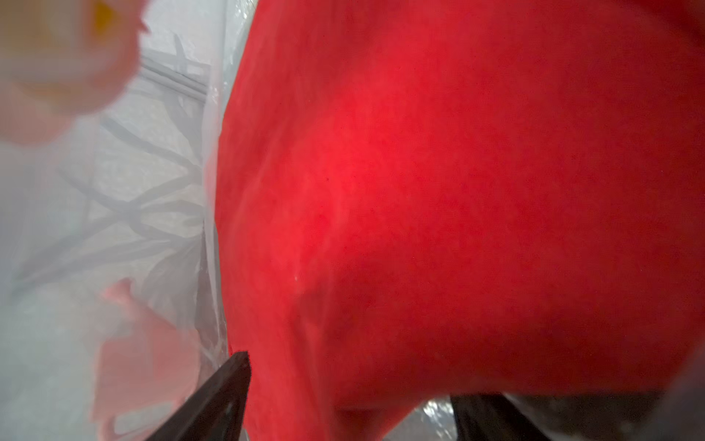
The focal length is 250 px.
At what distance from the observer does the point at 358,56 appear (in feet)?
0.32

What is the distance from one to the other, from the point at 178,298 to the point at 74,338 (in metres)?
0.15

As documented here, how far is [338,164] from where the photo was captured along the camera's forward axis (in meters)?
0.10

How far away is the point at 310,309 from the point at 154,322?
424 millimetres

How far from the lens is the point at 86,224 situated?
0.43 metres

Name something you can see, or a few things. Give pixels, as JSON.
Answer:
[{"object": "red trousers", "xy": [458, 190]}]

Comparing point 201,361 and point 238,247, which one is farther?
point 201,361

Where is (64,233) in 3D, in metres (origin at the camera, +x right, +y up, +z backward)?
(-0.470, -0.019, -0.414)

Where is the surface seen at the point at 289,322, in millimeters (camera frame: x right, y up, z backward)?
(-27, -46, -120)

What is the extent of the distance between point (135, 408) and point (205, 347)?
4.19 inches

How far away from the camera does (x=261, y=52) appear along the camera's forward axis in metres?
0.17

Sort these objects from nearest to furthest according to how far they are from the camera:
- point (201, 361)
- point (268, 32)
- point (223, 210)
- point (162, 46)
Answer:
point (268, 32), point (223, 210), point (201, 361), point (162, 46)

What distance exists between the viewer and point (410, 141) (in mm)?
81

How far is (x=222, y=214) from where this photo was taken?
196 millimetres

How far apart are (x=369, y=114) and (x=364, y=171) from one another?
0.02m

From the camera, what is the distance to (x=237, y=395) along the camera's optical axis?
8.5 cm

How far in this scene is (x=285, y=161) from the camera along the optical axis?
0.434 ft

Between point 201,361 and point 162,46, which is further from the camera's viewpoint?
point 162,46
